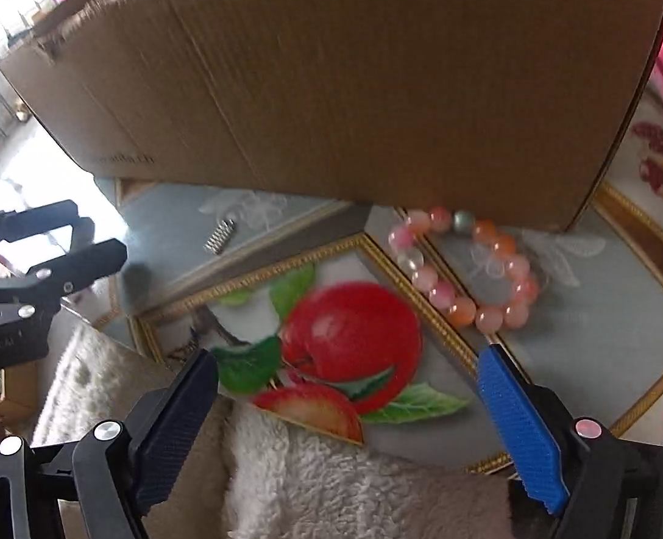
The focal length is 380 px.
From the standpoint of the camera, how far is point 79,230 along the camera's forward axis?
0.618 feet

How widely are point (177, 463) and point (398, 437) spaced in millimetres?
68

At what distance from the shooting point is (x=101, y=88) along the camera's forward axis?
0.413ft

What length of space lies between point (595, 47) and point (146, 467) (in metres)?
0.139

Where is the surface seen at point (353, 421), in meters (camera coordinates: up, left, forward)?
(-0.050, -0.007, 0.115)

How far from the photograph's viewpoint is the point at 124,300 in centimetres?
15.8

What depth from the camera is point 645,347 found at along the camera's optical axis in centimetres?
10.1

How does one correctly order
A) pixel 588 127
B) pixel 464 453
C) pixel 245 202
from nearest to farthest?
pixel 588 127
pixel 464 453
pixel 245 202

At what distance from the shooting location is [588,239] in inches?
4.93

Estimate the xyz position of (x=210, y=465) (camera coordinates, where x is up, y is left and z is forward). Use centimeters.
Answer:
(-9.7, 6.1, 16.1)

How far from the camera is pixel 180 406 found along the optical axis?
8.5 centimetres

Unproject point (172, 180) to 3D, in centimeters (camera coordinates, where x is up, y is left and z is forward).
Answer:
(4.7, 8.6, 18.4)

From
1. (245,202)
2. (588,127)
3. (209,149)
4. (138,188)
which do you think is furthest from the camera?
(138,188)

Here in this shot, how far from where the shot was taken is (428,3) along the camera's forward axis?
0.069 m

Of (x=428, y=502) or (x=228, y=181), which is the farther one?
(x=228, y=181)

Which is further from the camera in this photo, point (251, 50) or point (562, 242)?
point (562, 242)

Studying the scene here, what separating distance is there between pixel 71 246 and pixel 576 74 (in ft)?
0.810

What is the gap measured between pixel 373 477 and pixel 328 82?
5.07 inches

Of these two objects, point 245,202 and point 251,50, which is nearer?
point 251,50

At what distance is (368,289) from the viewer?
0.136 m

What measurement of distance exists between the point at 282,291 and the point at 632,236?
0.488ft

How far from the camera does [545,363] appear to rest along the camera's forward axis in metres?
0.110

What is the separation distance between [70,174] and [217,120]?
0.178 meters
